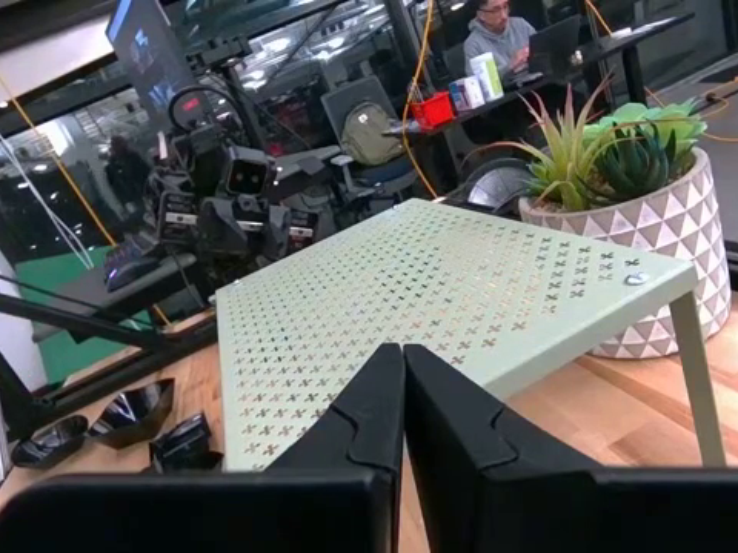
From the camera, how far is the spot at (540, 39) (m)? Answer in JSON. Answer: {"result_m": 2.439}
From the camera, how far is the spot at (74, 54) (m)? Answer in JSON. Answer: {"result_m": 3.288}
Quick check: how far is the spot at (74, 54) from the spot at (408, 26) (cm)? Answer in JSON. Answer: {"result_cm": 223.5}
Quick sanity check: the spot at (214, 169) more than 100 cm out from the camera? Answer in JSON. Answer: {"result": false}
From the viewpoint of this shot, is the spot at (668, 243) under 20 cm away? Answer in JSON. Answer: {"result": false}
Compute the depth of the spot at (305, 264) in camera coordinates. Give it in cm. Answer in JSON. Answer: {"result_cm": 43.8}
